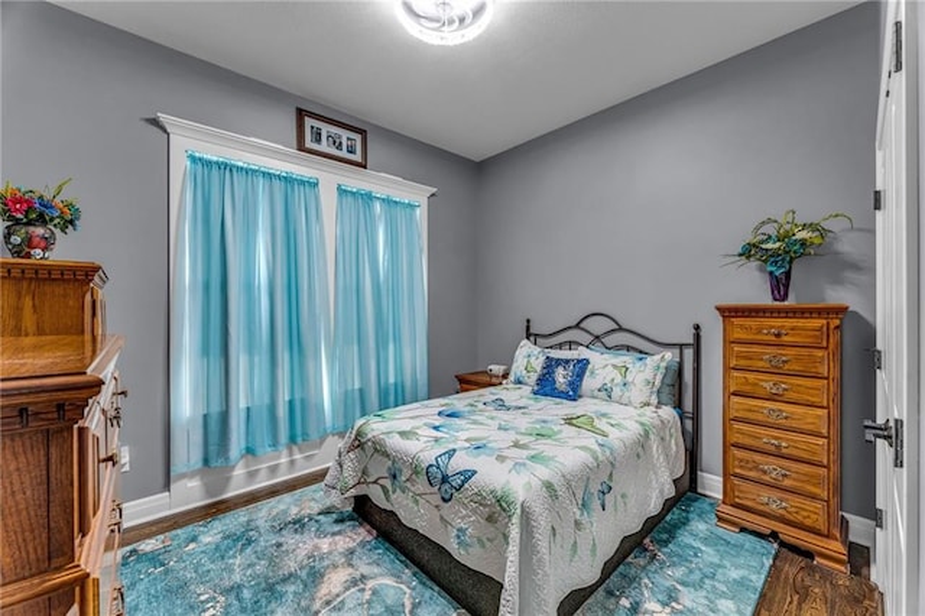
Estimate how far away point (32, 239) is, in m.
1.470
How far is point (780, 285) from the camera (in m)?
2.268
